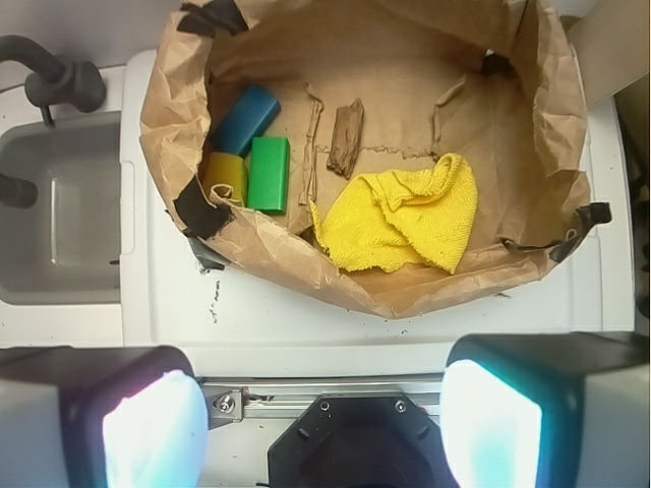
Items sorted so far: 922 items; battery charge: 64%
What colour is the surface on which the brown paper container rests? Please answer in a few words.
A white surface

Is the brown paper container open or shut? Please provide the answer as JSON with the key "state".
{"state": "open"}

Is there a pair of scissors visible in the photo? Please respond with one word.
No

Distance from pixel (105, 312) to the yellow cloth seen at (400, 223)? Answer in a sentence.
That's roughly 10.7 inches.

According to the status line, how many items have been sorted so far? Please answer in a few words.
922 items

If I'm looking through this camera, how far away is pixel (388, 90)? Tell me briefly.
11.1 inches.

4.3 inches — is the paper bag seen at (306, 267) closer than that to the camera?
nope

